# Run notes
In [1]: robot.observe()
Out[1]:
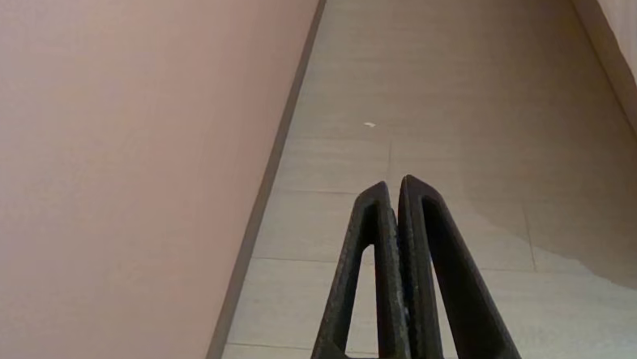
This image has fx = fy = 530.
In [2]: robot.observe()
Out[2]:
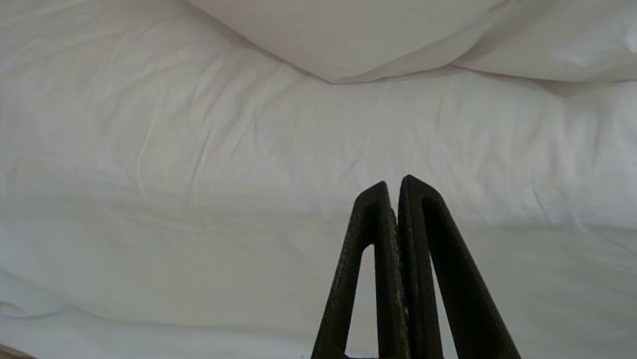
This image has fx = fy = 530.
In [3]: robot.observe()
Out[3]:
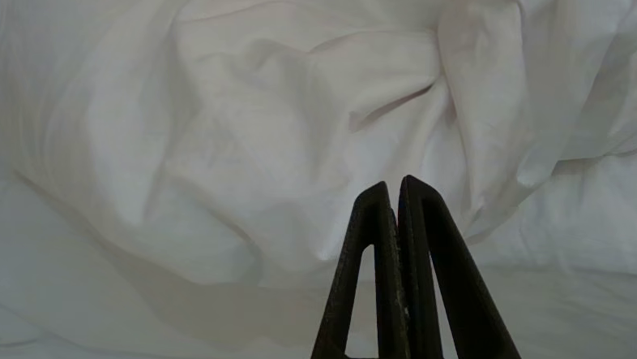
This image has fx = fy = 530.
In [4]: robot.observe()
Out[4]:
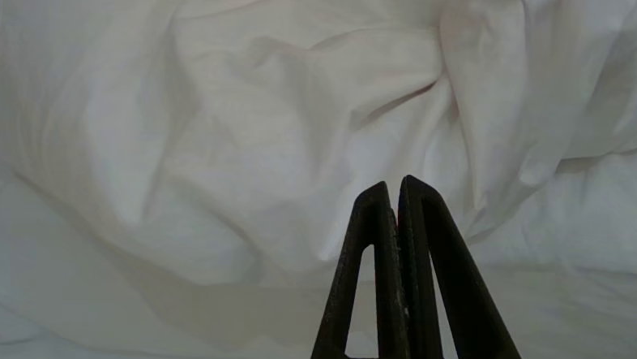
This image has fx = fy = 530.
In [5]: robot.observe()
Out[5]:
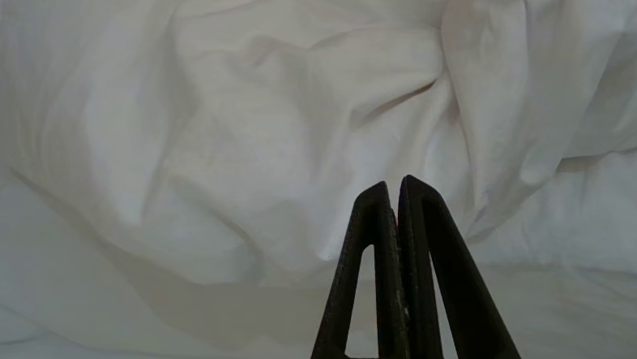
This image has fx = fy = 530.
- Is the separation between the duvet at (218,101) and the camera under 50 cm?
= Yes.
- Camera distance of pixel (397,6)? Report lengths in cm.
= 45.0
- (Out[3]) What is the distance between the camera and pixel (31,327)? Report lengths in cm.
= 54.3
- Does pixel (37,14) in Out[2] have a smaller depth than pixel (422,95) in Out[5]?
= No.
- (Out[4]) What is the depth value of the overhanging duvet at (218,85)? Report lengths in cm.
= 30.7
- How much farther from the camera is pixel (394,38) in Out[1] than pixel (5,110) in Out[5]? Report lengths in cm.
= 128.9
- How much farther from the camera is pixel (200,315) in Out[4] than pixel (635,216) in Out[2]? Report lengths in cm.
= 12.2
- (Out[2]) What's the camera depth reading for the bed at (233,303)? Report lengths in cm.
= 50.9
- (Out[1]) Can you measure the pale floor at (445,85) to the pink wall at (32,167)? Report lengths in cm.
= 118.1
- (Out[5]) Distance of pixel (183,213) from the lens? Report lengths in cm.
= 28.4
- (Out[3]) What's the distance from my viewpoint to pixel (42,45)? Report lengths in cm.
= 35.1
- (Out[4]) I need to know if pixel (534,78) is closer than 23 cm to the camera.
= No.
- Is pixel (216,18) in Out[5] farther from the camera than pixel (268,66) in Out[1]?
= No.
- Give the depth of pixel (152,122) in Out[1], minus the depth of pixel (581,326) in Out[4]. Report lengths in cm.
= 26.5
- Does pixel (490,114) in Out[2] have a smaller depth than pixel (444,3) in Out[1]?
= Yes.
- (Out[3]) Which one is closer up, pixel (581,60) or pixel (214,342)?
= pixel (581,60)
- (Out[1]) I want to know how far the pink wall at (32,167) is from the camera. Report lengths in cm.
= 45.5
